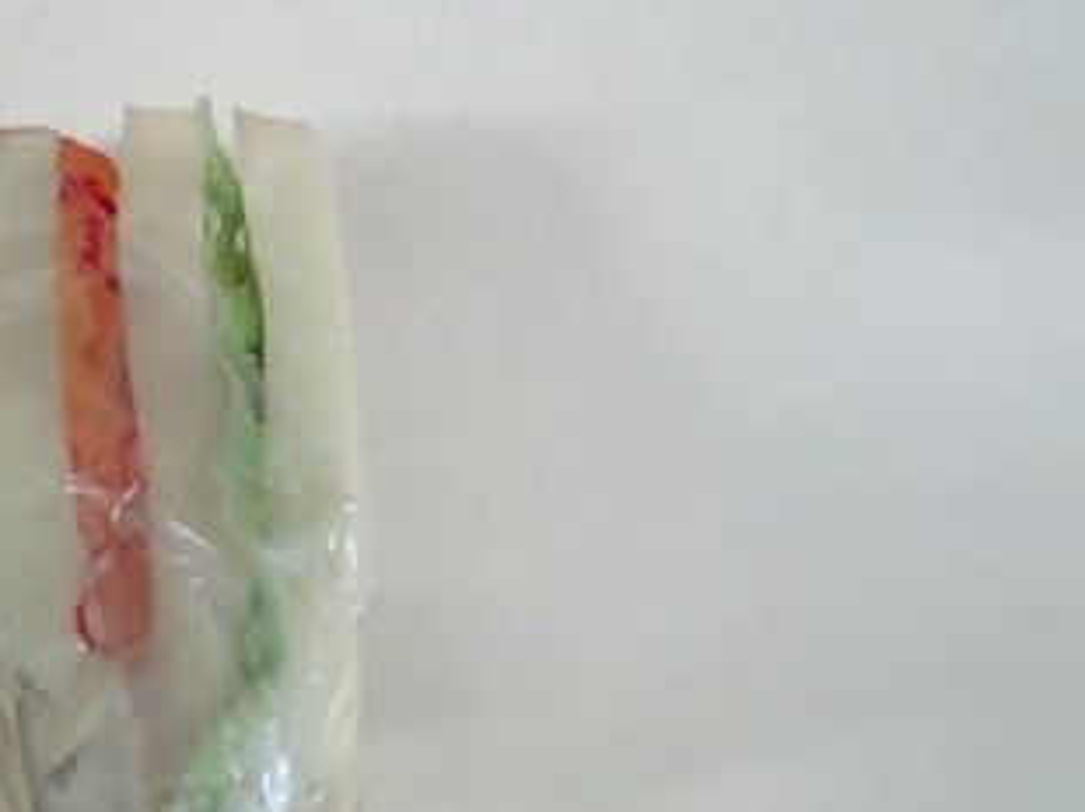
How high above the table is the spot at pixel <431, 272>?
approximately 0.0 inches

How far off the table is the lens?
approximately 10.1 inches

